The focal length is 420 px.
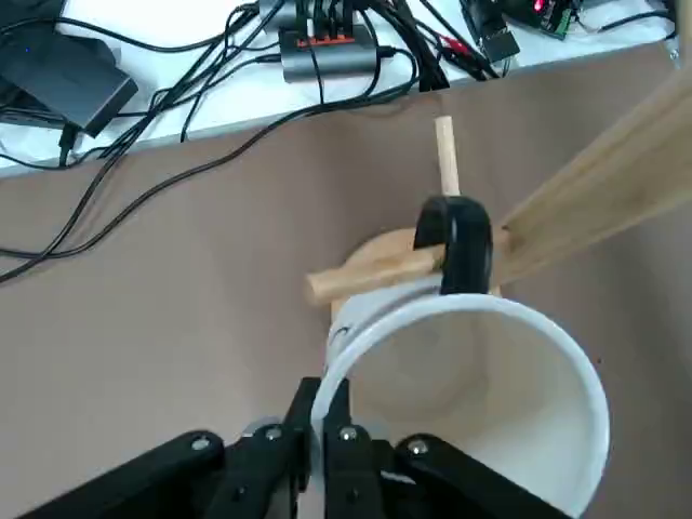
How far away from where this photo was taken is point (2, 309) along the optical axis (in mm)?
358

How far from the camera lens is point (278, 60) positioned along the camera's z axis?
42.2cm

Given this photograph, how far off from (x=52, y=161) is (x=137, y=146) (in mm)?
77

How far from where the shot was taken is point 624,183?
104mm

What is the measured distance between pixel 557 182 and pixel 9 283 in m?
0.433

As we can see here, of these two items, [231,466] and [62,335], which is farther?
[62,335]

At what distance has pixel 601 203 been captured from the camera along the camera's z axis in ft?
0.369

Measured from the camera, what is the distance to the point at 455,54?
43.4 cm

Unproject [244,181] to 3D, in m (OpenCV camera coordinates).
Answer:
(-0.097, -0.080, 0.397)

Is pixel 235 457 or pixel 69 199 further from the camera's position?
pixel 69 199

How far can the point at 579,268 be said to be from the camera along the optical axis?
39.2 cm

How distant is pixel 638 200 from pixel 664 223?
15.24 inches

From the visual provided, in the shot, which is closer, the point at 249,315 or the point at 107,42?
the point at 249,315

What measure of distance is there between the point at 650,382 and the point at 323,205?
1.097 ft

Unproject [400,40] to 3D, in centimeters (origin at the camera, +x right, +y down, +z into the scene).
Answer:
(5.5, -23.4, 43.3)

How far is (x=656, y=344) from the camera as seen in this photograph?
37.9 centimetres

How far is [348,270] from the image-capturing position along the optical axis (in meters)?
0.132

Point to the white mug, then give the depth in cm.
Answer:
[487, 369], 18.0 cm

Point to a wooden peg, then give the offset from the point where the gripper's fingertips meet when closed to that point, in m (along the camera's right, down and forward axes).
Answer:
(373, 273), offset (0.016, -0.048, -0.023)
